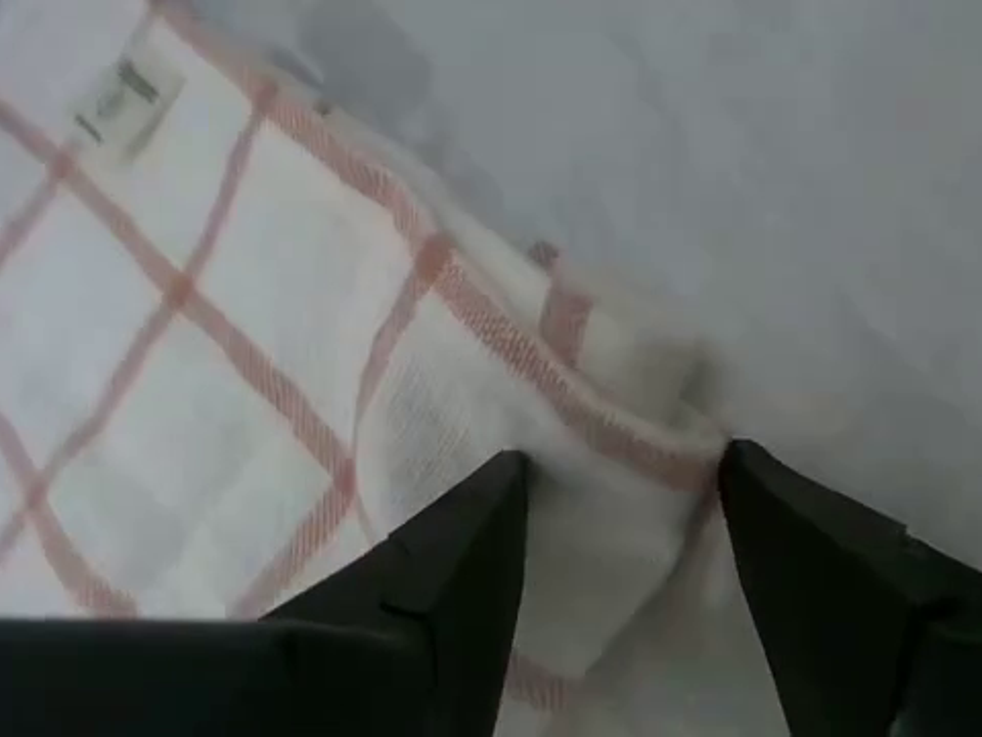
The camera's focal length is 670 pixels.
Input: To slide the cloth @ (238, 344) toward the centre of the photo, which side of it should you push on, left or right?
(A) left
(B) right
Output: A
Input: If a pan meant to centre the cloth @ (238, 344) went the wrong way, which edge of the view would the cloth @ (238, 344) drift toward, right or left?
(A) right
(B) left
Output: B
